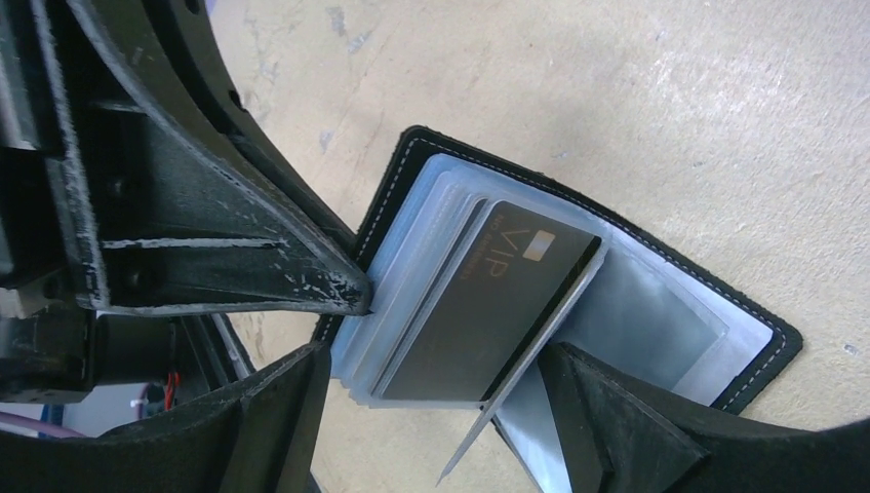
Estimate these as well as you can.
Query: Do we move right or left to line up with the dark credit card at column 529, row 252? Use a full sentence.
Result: Relative to the gripper, the dark credit card at column 529, row 252 is on the right.
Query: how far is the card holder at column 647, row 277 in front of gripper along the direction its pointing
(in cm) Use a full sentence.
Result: Ignoring sideways offset, the card holder at column 647, row 277 is ahead of the fingertips along the tool axis by 2.6 cm.
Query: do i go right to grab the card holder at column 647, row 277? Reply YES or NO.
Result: YES.
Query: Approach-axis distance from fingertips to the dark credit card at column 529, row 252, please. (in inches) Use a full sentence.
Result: The dark credit card at column 529, row 252 lies ahead of the gripper tips, along the gripper axis, by 0.9 in.
